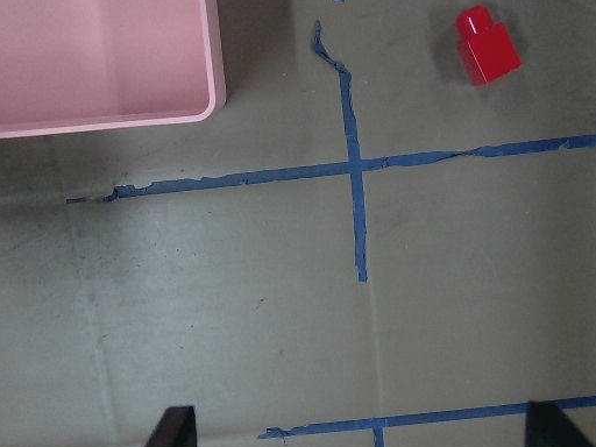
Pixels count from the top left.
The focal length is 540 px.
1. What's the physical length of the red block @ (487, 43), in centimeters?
5.8 centimeters
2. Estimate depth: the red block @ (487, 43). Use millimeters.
414 millimeters
